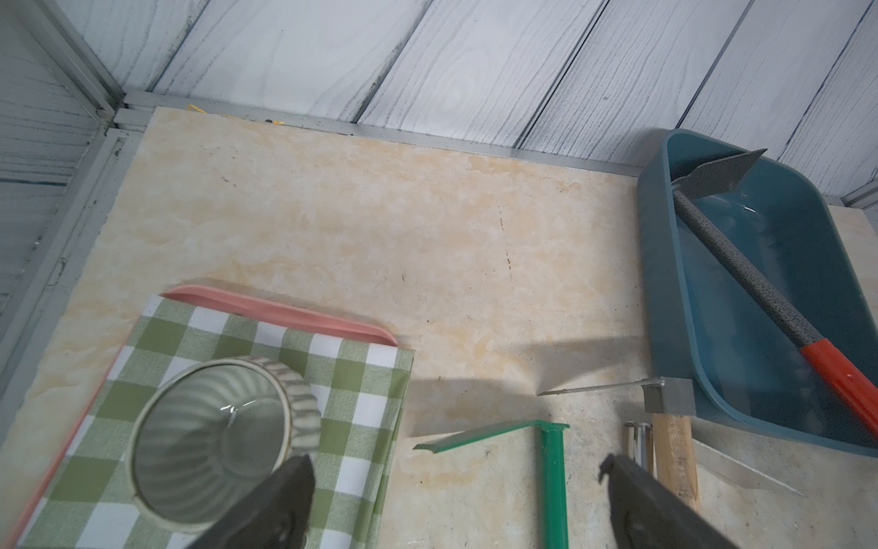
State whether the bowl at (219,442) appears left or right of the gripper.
left

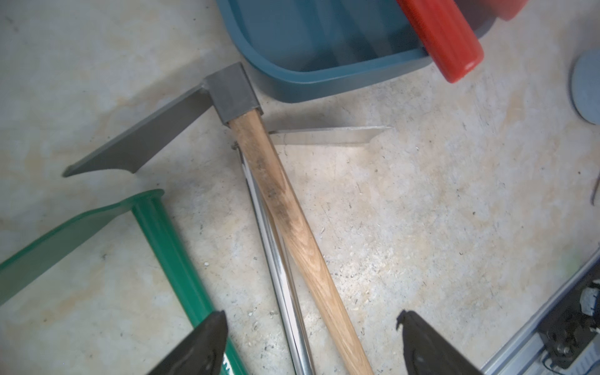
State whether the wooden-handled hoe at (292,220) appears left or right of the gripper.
left

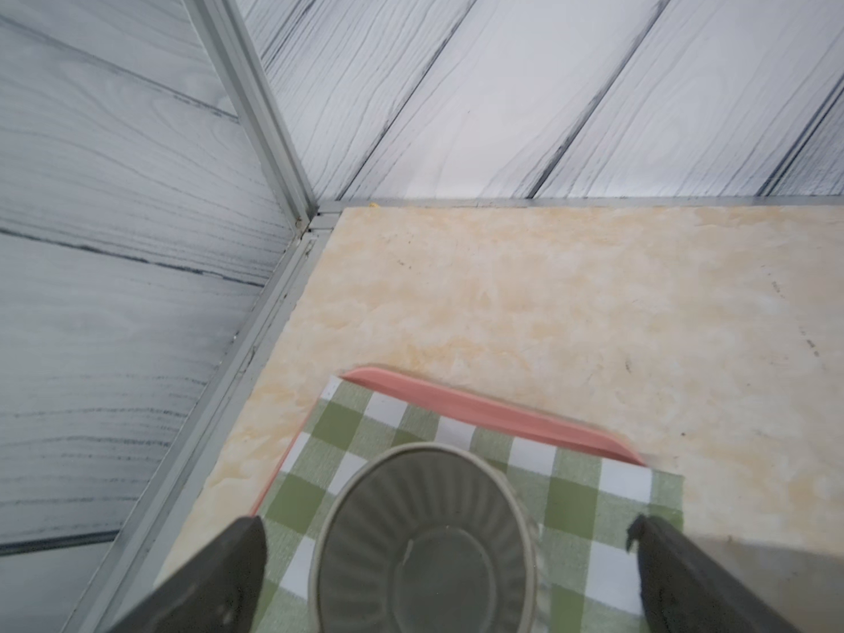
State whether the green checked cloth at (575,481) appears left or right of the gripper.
right

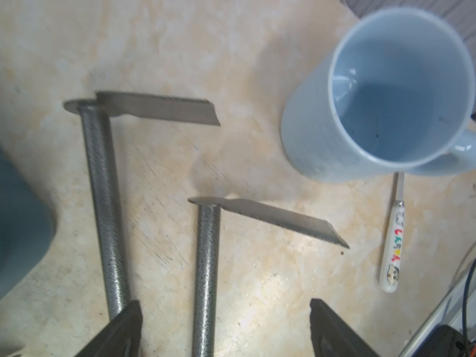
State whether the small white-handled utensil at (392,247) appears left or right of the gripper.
right

